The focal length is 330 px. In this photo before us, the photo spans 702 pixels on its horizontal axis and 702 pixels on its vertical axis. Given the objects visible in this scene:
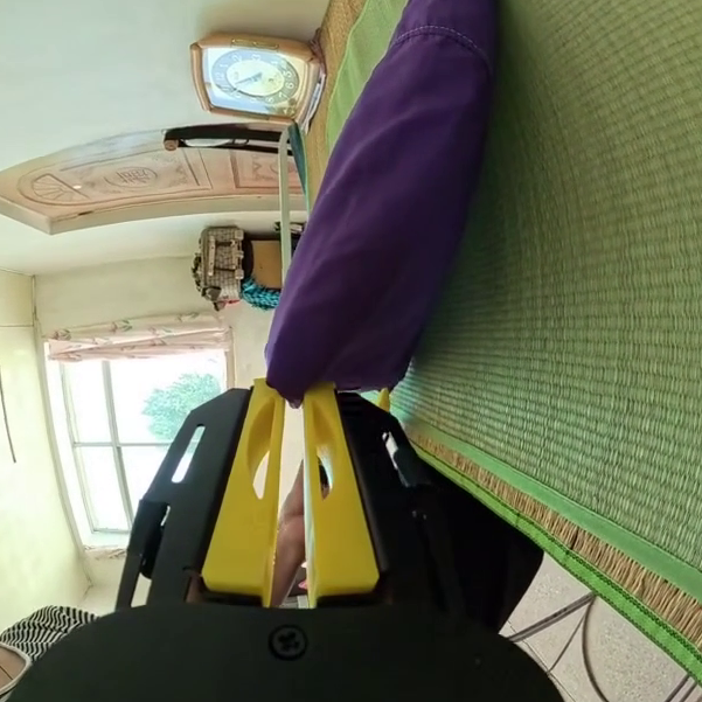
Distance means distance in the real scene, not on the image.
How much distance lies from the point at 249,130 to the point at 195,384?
9.046ft

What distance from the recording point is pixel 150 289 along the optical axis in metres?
2.92

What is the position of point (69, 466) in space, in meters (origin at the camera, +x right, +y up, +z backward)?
(-3.415, -1.359, -2.843)

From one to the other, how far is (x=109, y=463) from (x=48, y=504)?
3.150 feet

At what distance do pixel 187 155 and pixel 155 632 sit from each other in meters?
1.96

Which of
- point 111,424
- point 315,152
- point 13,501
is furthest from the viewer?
point 111,424

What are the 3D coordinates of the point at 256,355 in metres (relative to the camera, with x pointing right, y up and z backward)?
(-0.980, -0.037, -3.302)

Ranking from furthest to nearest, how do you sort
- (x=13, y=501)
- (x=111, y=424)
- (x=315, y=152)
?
(x=111, y=424)
(x=13, y=501)
(x=315, y=152)

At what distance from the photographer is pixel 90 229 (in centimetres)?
188.8

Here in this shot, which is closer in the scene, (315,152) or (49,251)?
(315,152)

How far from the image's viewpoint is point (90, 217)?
181.4 centimetres

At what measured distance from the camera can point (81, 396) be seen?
9.491ft

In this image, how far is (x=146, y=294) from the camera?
9.576 feet

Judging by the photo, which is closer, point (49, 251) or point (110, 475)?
point (49, 251)

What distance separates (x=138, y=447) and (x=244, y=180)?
315.7cm

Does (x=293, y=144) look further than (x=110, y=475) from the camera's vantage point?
No

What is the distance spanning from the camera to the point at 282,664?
0.113 ft

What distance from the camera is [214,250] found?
7.718ft

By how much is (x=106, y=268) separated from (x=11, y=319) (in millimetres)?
1165

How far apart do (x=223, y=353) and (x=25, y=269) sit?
2367 millimetres

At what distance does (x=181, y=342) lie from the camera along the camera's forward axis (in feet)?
9.89

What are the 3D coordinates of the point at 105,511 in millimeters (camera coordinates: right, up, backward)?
(-3172, -2066, -3131)

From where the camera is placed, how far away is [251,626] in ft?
0.13
